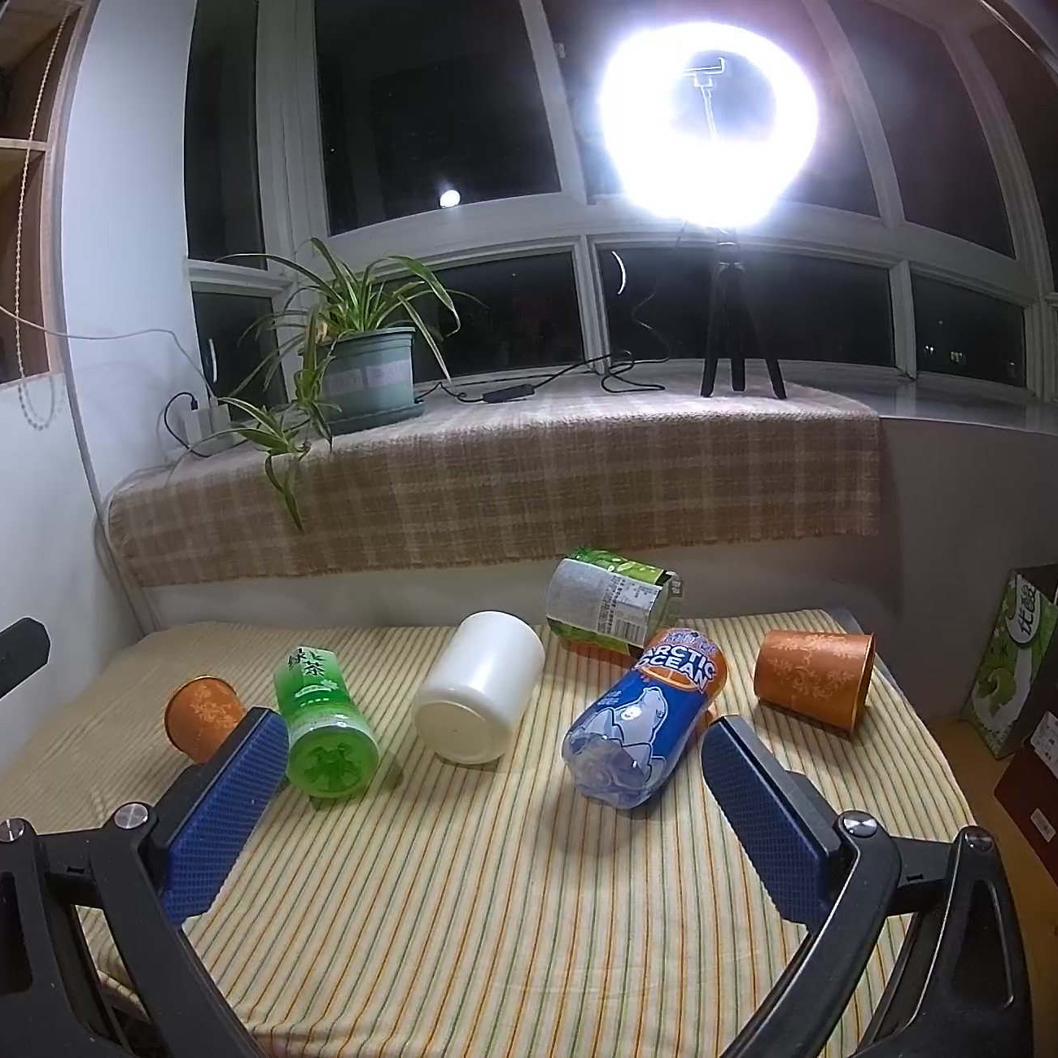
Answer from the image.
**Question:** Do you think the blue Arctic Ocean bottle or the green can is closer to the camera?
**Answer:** the blue Arctic Ocean bottle

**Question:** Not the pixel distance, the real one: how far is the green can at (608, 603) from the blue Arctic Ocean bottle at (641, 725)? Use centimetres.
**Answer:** 14.2 centimetres

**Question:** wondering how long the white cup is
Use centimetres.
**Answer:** 11.8 centimetres

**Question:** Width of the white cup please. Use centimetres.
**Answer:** 7.1 centimetres

